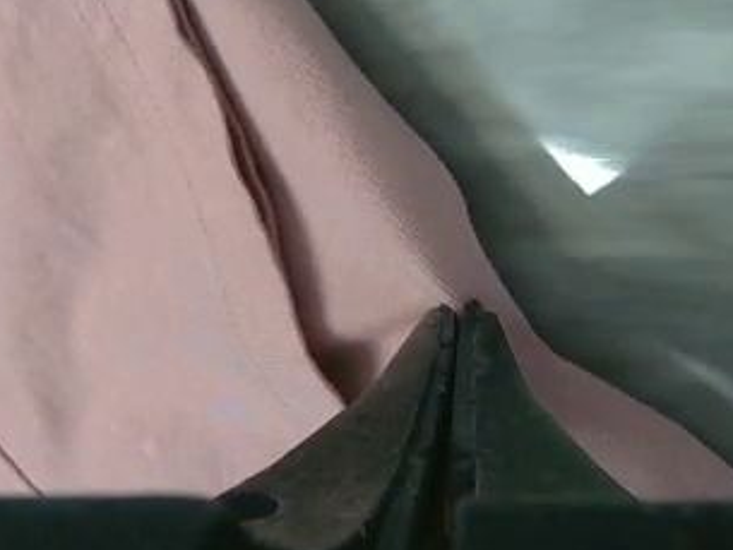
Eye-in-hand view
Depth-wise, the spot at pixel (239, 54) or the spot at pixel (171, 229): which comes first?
spot at pixel (239, 54)
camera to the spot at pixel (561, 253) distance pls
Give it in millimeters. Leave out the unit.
153
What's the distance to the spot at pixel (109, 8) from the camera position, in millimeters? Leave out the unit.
184
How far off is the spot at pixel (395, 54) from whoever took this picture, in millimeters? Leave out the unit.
158
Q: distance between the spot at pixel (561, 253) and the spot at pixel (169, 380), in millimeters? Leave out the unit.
101
